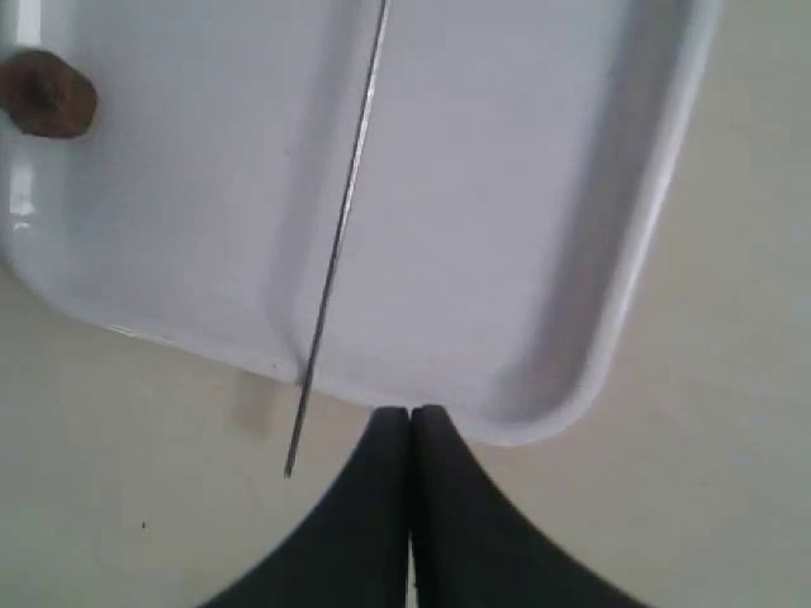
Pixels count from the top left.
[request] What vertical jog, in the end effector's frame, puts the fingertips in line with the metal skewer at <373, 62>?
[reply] Up: 7.0 cm.
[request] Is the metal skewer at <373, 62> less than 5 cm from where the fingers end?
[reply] Nope.
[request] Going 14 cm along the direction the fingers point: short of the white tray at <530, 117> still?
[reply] Nope.
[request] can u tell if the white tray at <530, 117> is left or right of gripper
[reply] right
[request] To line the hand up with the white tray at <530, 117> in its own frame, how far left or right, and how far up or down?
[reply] Right: 3.4 cm, up: 5.6 cm.
